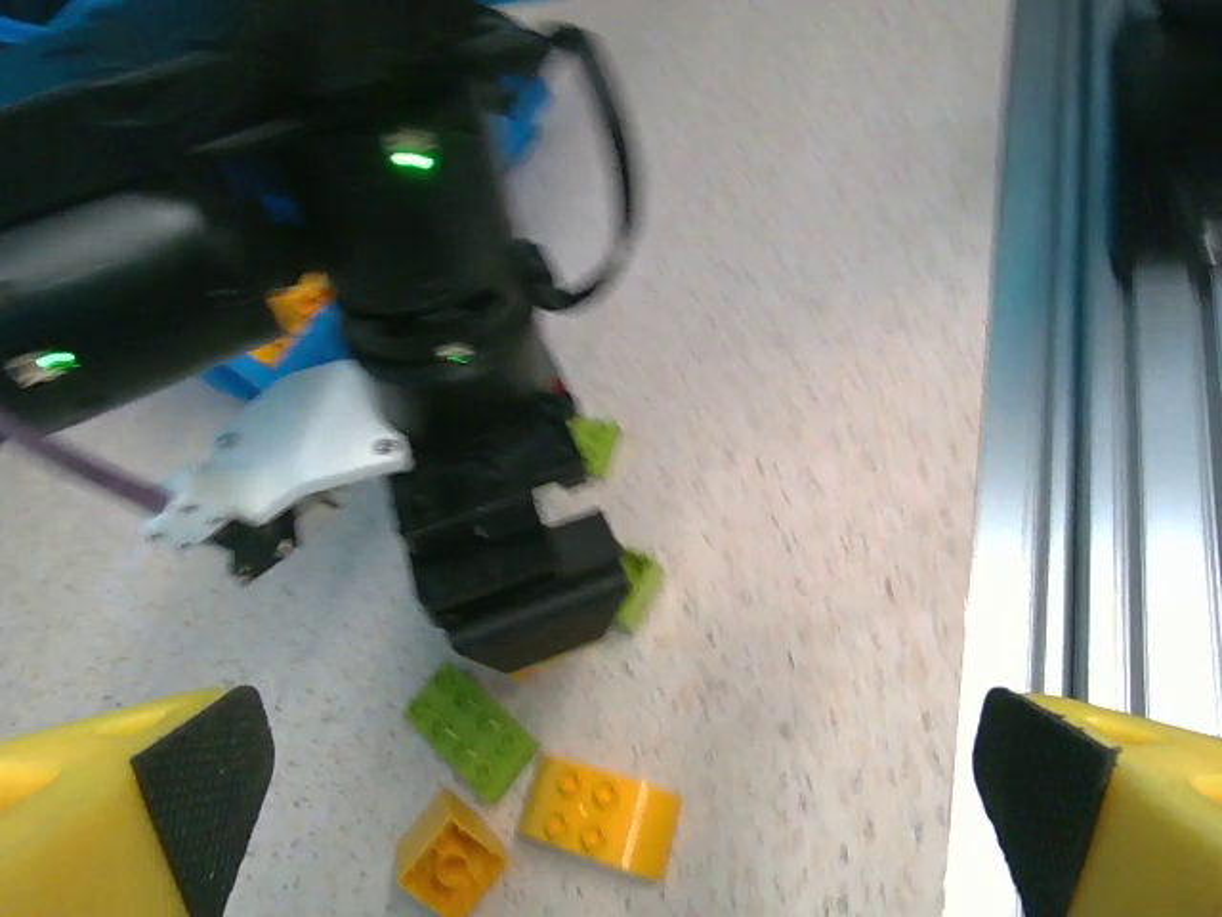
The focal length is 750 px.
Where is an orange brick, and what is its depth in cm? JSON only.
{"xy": [600, 816], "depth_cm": 28.4}
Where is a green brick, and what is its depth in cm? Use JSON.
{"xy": [472, 730], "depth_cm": 32.9}
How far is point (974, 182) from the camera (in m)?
0.41
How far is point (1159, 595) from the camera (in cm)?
28.0
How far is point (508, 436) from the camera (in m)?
0.23
